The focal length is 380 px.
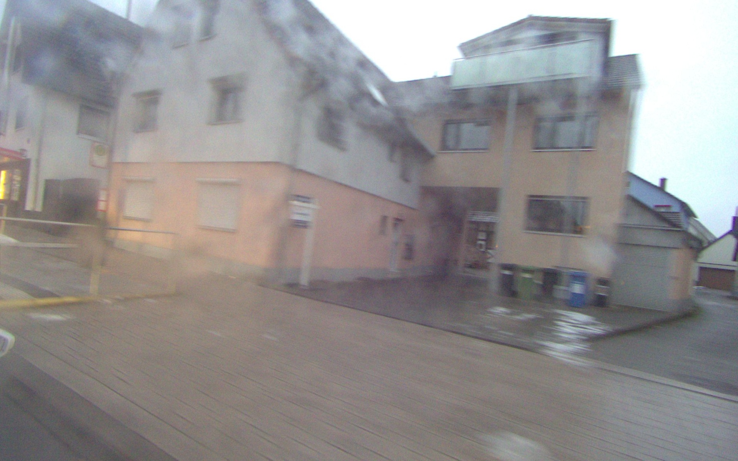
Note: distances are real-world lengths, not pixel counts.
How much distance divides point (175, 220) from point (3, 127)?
13.8 m

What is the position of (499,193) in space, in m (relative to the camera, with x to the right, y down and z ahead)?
(5.32, -1.87, 15.69)

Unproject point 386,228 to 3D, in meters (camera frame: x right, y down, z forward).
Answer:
(0.59, -0.44, 14.04)

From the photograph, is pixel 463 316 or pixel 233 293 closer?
pixel 463 316

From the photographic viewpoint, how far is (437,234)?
18.3 m

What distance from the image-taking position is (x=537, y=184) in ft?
45.4

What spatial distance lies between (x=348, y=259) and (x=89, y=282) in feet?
22.2

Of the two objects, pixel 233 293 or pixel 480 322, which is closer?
pixel 480 322

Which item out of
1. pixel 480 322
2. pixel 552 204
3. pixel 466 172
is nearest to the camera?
pixel 480 322

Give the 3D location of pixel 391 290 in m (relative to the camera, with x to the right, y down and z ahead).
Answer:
(0.61, 1.38, 10.96)

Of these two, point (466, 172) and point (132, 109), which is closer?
point (132, 109)

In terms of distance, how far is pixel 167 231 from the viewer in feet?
36.7

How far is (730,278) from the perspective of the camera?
137 ft

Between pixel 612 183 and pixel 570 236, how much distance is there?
2.09 metres

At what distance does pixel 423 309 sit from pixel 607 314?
20.0 ft

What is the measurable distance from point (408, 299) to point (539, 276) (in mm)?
6517

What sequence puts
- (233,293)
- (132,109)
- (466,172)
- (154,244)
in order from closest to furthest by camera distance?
(233,293) → (154,244) → (132,109) → (466,172)

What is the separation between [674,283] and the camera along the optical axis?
13.0m

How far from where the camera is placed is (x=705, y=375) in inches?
231

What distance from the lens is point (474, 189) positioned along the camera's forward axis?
50.9ft

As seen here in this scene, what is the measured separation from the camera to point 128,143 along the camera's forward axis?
40.9 feet

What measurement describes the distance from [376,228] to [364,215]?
0.94 metres

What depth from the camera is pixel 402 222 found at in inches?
603
